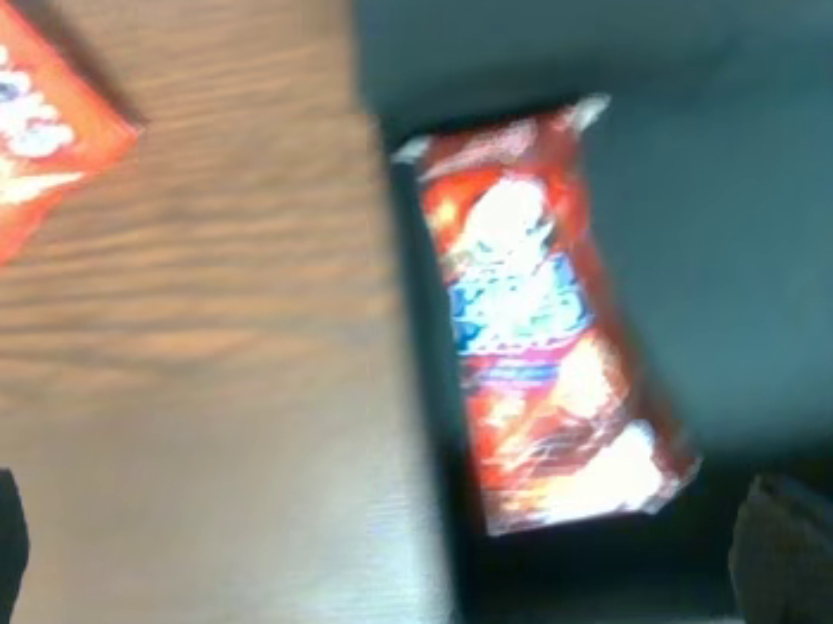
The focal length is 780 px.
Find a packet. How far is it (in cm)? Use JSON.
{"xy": [581, 456], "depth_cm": 25.8}
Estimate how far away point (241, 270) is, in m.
0.34
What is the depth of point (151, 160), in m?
0.36
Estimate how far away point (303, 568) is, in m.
0.33
